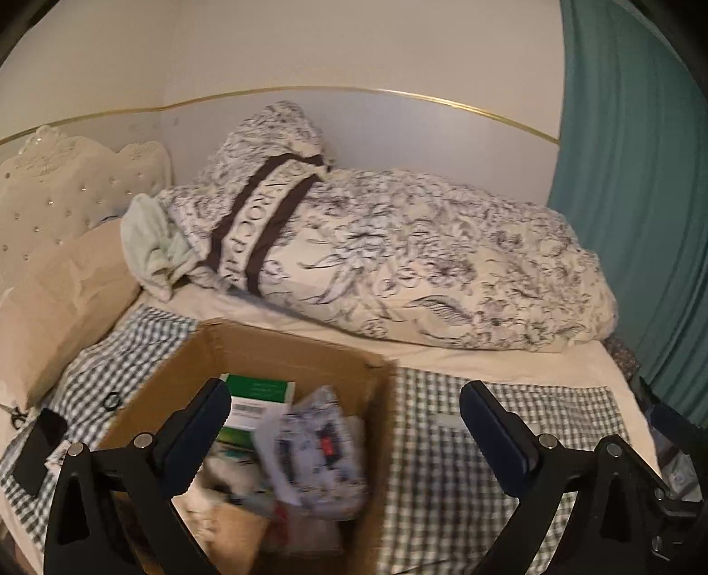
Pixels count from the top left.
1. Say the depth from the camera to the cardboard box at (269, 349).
About 30.2 cm
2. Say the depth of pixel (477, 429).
About 8.9 cm
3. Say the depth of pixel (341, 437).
About 20.3 cm
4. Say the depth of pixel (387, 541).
About 21.2 cm
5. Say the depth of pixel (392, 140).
About 105.7 cm
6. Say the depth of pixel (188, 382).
About 26.2 cm
